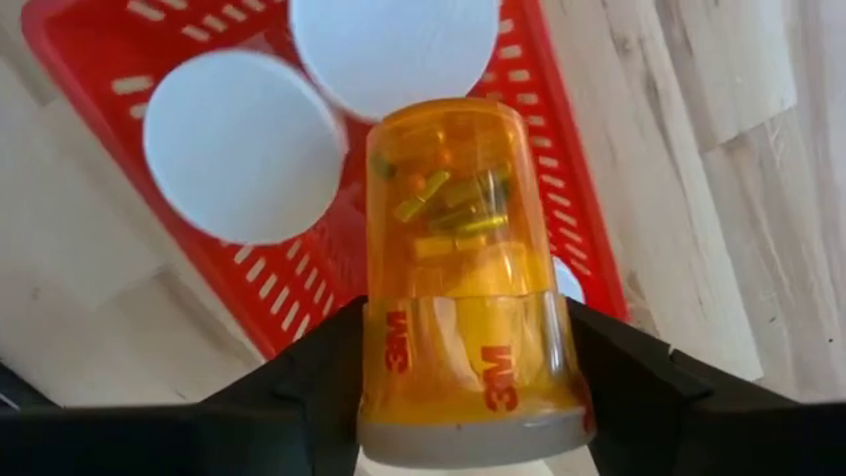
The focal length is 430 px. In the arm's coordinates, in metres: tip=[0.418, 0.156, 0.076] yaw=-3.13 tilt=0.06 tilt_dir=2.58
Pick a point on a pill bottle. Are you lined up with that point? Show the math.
Pill bottle: pixel (461, 291)
Going straight down, the gripper lands at: (471, 312)
Error right in the image ~ -0.006 m
Error up in the image ~ 0.021 m
Image right, in the arm's axes = (cos(yaw), sin(yaw)) = (cos(-3.13), sin(-3.13)) = (-1.000, -0.012)
Image up, in the arm's axes = (-sin(yaw), cos(yaw)) = (0.012, -1.000)
Move = error right * image right + error up * image up = -0.006 * (-1.000, -0.012) + 0.021 * (0.012, -1.000) = (0.006, -0.021) m
Target = tip + move = (0.418, 0.156) + (0.006, -0.021) = (0.424, 0.135) m
Distance to move = sqrt(0.006**2 + (-0.021)**2) = 0.022 m
Lined up (within 0.02 m)? 0.022 >= 0.02, so no
